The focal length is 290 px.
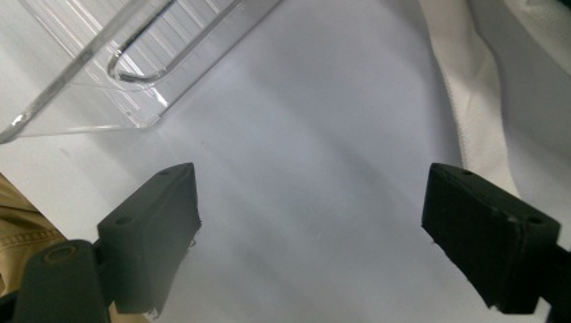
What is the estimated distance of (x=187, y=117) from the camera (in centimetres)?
15.2

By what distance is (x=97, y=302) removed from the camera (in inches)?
1.96

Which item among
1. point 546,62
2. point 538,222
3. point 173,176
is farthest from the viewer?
point 546,62

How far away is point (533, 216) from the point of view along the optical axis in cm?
6.5

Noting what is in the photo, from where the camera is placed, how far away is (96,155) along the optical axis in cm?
15.9

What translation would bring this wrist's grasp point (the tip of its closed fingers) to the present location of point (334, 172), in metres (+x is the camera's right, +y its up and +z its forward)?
(0.017, 0.000, 0.039)

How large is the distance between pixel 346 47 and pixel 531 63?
8.6 cm

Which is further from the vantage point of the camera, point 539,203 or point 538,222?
point 539,203

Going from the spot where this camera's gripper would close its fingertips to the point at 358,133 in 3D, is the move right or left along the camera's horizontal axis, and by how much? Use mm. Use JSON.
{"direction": "right", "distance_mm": 28}

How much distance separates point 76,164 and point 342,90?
0.149m

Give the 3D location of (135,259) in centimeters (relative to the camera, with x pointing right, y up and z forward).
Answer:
(-3.2, -2.1, 6.2)

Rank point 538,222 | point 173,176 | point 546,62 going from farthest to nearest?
point 546,62, point 173,176, point 538,222

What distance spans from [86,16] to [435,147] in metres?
0.187

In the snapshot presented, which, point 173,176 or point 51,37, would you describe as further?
point 51,37

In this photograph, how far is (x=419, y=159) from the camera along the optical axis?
0.485ft

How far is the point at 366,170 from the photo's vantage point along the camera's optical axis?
150mm

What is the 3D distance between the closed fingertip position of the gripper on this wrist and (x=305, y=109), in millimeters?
48

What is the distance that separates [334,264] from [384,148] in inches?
2.67

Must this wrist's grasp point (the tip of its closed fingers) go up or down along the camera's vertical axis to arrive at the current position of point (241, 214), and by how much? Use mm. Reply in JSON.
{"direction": "down", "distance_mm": 22}

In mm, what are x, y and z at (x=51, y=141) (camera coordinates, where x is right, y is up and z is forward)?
(-128, 10, 159)

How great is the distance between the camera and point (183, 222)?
0.280 ft

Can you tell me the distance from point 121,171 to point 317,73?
117 millimetres

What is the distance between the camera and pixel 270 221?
0.519 ft

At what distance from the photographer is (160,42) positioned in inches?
5.72

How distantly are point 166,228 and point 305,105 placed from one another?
0.311 ft

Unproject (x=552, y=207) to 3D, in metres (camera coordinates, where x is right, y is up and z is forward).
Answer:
(0.134, -0.023, 0.145)

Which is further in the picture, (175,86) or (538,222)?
(175,86)
